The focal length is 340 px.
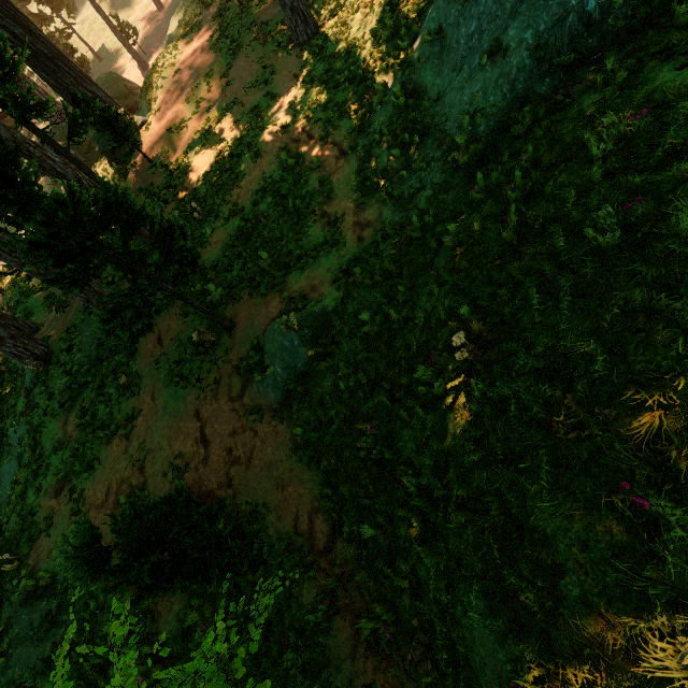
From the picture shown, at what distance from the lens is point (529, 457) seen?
3.52m

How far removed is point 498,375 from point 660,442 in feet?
5.96

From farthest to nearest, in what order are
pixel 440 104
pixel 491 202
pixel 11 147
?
pixel 11 147
pixel 440 104
pixel 491 202

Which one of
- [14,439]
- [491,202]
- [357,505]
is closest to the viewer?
[491,202]

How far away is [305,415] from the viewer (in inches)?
305

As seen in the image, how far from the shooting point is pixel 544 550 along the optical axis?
10.2 ft

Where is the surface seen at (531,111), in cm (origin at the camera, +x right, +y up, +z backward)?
(334, 415, -613)

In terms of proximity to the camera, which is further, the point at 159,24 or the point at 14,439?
the point at 159,24

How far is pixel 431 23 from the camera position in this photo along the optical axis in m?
8.75

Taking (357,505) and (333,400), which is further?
(333,400)

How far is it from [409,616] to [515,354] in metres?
4.31

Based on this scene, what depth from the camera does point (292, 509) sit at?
23.7ft

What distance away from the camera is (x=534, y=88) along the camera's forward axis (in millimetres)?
6227

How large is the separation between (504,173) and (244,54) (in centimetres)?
1887

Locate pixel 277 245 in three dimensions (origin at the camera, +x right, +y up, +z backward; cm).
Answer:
(-201, 299, -1047)

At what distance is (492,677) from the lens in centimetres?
368

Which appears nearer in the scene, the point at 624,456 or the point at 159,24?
the point at 624,456

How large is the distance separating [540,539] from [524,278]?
114 inches

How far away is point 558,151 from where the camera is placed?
491 centimetres

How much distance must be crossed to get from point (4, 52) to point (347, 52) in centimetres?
1320

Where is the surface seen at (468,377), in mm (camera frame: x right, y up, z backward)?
(1641, -448, -4547)

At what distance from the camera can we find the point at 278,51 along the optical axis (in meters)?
16.3

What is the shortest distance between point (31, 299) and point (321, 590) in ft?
65.6
